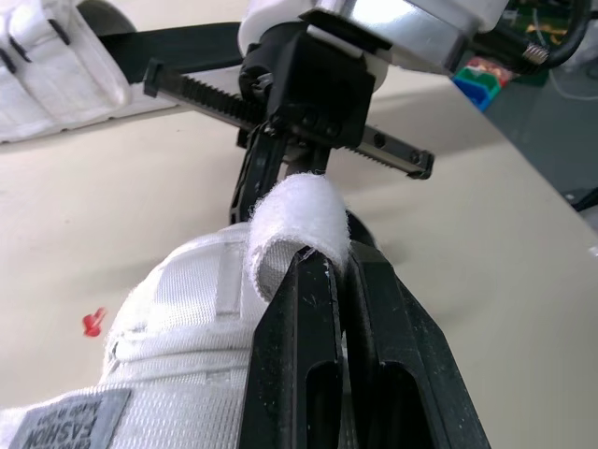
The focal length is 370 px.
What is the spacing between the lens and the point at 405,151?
0.512ft

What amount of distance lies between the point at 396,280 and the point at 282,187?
0.045 m

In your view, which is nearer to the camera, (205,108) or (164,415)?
(164,415)

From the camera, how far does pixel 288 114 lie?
126mm

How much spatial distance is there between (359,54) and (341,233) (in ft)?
0.255

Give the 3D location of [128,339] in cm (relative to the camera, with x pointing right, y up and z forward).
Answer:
(-5.2, -3.5, 11.1)

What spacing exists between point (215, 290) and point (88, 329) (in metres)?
0.101

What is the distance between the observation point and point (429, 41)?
0.329 ft

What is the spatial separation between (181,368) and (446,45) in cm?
11.2

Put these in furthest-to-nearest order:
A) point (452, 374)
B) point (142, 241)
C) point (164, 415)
point (142, 241) > point (164, 415) > point (452, 374)

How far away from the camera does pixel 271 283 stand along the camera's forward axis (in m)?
0.095

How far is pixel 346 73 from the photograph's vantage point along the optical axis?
129 millimetres

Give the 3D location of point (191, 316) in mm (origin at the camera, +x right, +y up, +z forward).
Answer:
(-31, -26, 105)

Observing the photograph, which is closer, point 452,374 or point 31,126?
point 452,374

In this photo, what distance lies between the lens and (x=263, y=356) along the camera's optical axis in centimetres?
6.1

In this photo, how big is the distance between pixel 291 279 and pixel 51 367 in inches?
5.73

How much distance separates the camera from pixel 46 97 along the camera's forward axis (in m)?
0.248

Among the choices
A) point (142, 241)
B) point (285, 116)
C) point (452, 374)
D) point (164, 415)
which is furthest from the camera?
point (142, 241)

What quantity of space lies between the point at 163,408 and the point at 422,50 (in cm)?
11.5

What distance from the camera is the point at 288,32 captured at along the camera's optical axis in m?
0.130

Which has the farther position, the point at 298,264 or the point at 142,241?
the point at 142,241

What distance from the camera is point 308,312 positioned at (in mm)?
65

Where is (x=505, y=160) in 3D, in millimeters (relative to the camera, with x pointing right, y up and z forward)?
(130, 41, 233)
